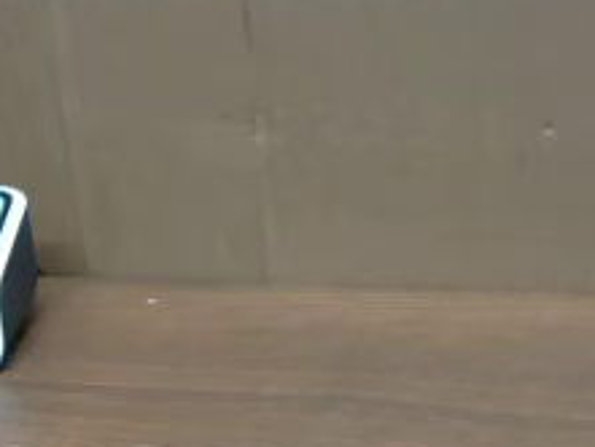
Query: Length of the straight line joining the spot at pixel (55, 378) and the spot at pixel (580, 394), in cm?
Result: Close to 31.2 centimetres.
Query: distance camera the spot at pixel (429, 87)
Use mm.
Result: That's 589 millimetres.
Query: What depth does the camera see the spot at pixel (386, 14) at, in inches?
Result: Somewhere near 22.8 inches.
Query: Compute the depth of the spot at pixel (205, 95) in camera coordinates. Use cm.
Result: Approximately 62.4 centimetres.
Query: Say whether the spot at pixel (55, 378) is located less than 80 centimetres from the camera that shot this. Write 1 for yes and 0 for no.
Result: 1
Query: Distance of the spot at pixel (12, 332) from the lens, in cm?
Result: Around 55.5 centimetres.
